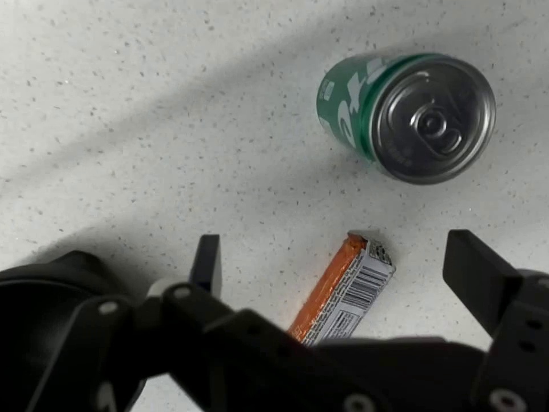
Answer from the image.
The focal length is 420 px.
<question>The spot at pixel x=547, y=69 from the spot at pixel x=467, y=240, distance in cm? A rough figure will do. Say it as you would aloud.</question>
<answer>Twenty-two centimetres</answer>
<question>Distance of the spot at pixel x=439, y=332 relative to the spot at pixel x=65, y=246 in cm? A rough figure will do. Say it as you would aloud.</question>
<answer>Thirty-two centimetres</answer>
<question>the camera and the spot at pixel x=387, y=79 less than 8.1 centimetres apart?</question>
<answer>No</answer>
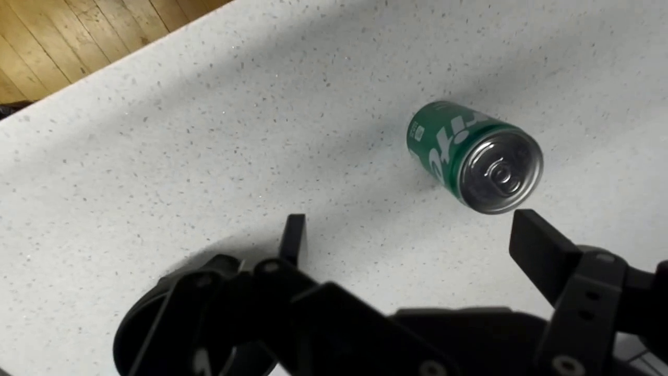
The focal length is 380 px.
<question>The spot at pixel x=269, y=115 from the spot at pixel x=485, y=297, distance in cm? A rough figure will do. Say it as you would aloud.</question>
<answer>Thirty-two centimetres</answer>
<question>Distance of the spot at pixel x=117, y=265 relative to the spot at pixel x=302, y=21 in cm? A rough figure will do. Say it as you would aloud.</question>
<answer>Twenty-four centimetres</answer>
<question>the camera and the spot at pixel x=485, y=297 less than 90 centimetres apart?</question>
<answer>Yes</answer>
